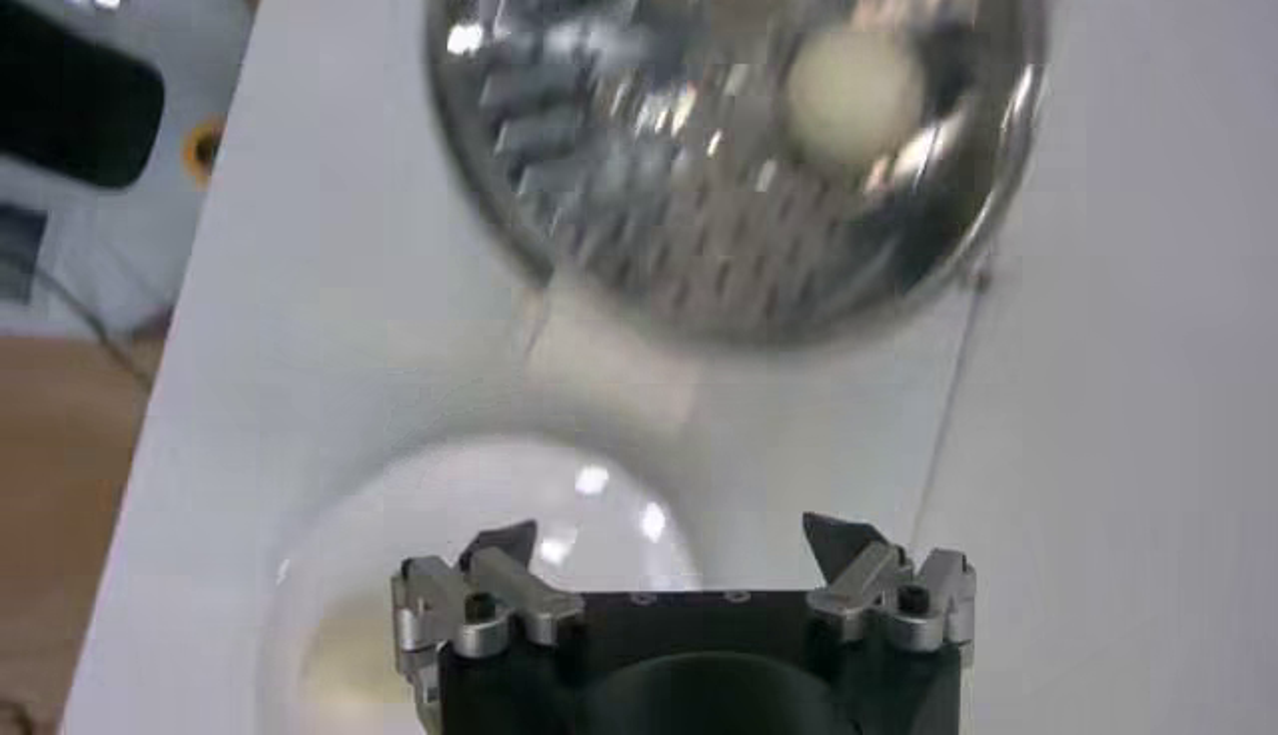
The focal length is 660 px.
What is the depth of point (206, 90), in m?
0.845
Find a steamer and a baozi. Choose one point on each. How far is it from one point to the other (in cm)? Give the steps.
Steamer: at (659, 222), depth ≈ 34.9 cm
Baozi: at (855, 80), depth ≈ 33.5 cm
Offset in the image plane ≈ 12.2 cm
Depth offset = 34.9 - 33.5 = 1.4 cm
Distance = √(offset in the image plane² + depth offset²) = √(12.2² + 1.4²) = 12.3 cm
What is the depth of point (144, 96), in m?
0.820
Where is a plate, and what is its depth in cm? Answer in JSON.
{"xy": [444, 504], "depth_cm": 45.7}
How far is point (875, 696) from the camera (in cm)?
13.6
